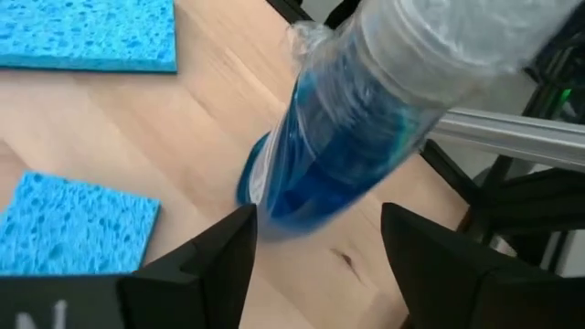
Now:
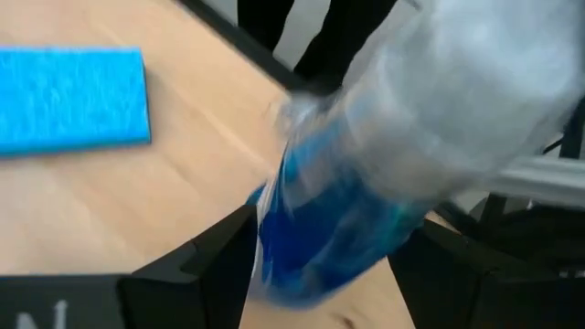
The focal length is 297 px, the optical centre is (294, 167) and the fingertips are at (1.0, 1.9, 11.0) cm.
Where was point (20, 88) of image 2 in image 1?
[57, 5]
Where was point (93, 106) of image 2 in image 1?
[125, 32]
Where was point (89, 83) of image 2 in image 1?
[122, 9]
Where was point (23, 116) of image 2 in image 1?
[60, 32]
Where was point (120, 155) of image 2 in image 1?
[148, 83]
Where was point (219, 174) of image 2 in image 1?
[237, 110]
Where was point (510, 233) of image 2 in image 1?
[509, 197]
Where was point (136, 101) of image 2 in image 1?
[165, 33]
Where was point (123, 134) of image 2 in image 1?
[152, 64]
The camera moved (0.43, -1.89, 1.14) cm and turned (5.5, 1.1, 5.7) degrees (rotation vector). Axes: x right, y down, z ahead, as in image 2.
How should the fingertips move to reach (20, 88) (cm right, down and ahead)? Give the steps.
Match in image 1: (57, 5)
Lens distortion: small
Corrected for the turn = (57, 5) rotated by (-5.5, -1.1, -5.7) degrees = (45, 61)
Parallax in y = 61 - 88 = -27 px
Pixels from centre = 61 - 167 = -106 px
Depth = (focal length * move down - pixels from centre * move ahead) / parallax = (297 * (-1.89) - (-106) * 1.14) / (-27) = (-561.33 - (-120.84)) / (-27) = -440.49 / (-27) = 16.3 cm
Right of the camera ~ -15.3 cm
Down from the camera ~ -4.4 cm
Offset = (right, down, depth) - fingertips = (-15.3, -4.4, 16.3) - (1.0, 1.9, 11.0) = (-16.3, -6.3, 5.3) cm
Would the fingertips close on that exact spot? no
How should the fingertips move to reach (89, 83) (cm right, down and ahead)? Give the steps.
Match in image 1: (122, 9)
Lens distortion: small, but there's too little parallax to triangulate reliably
Depth ~ 17.6 cm
Right of the camera ~ -12.4 cm
Down from the camera ~ -5.0 cm
Offset = (right, down, depth) - fingertips = (-12.4, -5.0, 17.6) - (1.0, 1.9, 11.0) = (-13.4, -6.9, 6.6) cm
Would the fingertips close on that exact spot? no
